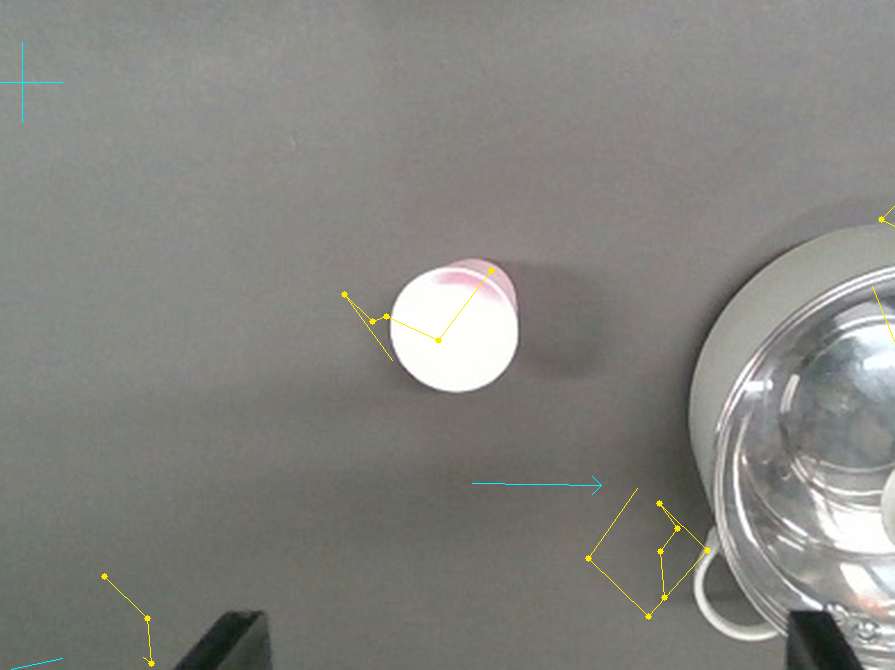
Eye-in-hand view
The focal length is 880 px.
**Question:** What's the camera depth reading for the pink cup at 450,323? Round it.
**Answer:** The camera is 53 cm from the pink cup at 450,323.

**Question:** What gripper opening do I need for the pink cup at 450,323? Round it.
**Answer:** Roughly 8 cm.

